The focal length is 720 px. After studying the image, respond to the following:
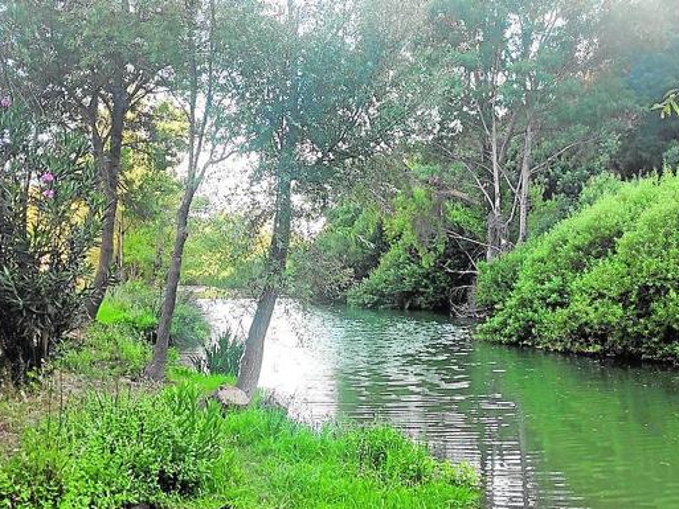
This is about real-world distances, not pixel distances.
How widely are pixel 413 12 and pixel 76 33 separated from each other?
5378mm

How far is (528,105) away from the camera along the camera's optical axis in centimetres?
2582

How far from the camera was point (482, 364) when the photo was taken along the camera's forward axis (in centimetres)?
1637

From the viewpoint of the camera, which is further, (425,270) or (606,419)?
(425,270)

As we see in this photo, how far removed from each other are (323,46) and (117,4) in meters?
3.10

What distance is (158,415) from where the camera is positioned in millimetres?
5244

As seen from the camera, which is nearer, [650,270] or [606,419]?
[606,419]

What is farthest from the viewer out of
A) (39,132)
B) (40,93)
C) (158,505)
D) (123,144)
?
(123,144)

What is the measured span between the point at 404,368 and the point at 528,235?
11944 mm

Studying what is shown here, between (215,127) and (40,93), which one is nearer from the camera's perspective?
(215,127)

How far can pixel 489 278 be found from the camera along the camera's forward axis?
78.0 feet

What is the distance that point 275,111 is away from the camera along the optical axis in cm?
1021

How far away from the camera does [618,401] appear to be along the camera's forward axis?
37.3 ft

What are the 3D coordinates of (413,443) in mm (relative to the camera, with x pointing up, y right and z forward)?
(-2093, 820, 7981)

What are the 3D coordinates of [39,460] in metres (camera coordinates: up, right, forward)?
(-1.19, -1.73, 4.19)

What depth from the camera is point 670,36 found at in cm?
2458

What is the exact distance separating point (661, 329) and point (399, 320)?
1490 centimetres

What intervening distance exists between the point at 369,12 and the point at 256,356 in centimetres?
526

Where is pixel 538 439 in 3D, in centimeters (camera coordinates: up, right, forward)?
(-228, 244, 883)

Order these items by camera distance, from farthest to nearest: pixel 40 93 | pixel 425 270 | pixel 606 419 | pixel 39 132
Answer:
1. pixel 425 270
2. pixel 40 93
3. pixel 606 419
4. pixel 39 132

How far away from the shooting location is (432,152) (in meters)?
26.6

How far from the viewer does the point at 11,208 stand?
720 cm

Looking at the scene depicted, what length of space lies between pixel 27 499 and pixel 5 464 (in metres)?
0.28
